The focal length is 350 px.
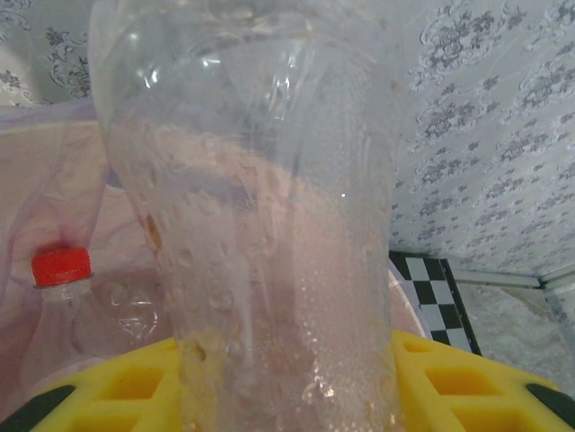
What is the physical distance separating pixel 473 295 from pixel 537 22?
545 millimetres

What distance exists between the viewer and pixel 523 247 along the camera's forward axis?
65.3 centimetres

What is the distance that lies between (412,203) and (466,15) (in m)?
0.26

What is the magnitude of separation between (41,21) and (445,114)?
1.037ft

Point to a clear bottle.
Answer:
(260,225)

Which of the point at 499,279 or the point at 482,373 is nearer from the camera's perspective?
the point at 482,373

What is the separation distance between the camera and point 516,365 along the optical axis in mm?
634

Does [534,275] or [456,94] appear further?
[534,275]

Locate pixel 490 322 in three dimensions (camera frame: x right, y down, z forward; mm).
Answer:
(374, 200, 659)

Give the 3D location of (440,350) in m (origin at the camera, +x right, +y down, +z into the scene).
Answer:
(0.032, 0.029, 0.075)

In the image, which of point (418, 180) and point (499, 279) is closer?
point (418, 180)

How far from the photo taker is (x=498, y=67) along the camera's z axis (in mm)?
282

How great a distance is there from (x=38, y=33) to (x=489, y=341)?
0.75 meters

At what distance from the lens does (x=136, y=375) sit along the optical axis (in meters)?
0.07

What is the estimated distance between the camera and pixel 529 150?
386mm

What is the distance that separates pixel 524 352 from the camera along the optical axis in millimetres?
661

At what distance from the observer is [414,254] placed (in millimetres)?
602

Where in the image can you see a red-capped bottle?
(60, 270)

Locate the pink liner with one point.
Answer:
[45,171]

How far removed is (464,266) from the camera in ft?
2.33
